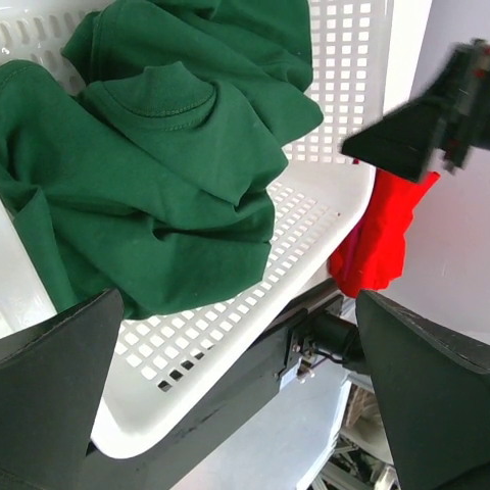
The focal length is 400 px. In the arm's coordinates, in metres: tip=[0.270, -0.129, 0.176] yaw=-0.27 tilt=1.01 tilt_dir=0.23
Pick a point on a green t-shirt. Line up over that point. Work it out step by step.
Green t-shirt: pixel (148, 174)
Going straight down, the gripper lands at: (57, 226)
Error right in the image: about 0.052 m
Error up in the image: about 0.018 m
Image right, in the arm's axes = (cos(yaw), sin(yaw)) = (cos(-0.27), sin(-0.27)) = (0.964, -0.267)
Image up, in the arm's axes = (-sin(yaw), cos(yaw)) = (0.267, 0.964)
Move = error right * image right + error up * image up = 0.052 * (0.964, -0.267) + 0.018 * (0.267, 0.964) = (0.055, 0.003) m
Target = tip + move = (0.270, -0.129) + (0.055, 0.003) = (0.325, -0.126) m
Distance to move = sqrt(0.055^2 + 0.003^2) = 0.055 m
Already lined up (within 0.02 m)? 0.055 >= 0.02, so no
